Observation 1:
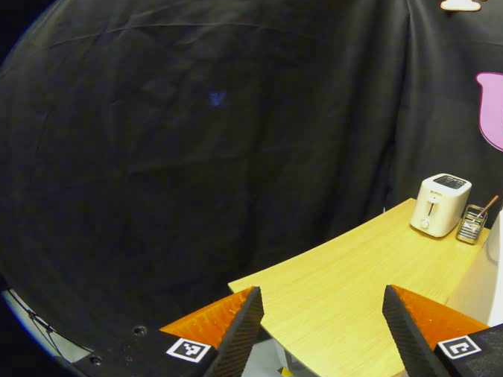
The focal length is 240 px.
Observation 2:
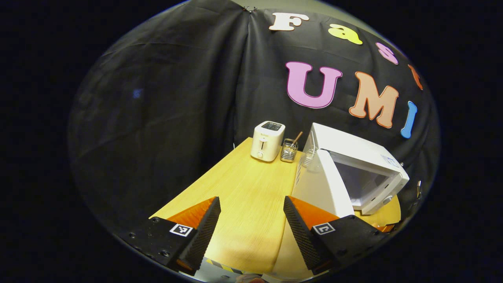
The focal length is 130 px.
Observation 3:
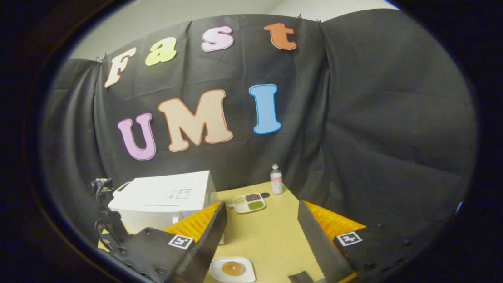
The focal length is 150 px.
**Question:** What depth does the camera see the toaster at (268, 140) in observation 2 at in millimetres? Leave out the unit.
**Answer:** 544

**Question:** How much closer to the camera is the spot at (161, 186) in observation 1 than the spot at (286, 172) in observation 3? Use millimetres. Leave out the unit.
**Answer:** 368

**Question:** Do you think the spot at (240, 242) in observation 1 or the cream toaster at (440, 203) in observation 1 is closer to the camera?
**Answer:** cream toaster at (440, 203) in observation 1

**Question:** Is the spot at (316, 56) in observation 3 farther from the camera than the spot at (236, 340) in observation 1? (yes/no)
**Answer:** Yes

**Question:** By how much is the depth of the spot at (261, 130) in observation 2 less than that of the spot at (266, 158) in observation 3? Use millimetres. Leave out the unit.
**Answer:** 306

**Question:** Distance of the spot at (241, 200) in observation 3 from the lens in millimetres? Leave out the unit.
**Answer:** 724

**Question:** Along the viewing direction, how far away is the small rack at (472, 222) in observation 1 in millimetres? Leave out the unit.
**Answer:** 442

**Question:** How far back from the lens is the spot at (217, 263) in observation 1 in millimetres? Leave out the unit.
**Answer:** 669

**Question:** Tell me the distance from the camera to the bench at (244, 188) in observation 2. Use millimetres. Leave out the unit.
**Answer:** 417

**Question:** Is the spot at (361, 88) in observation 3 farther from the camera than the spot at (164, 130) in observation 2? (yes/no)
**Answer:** Yes

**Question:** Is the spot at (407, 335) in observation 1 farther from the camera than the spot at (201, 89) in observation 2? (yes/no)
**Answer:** No

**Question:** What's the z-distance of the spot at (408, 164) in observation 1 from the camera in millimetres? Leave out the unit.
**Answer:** 765

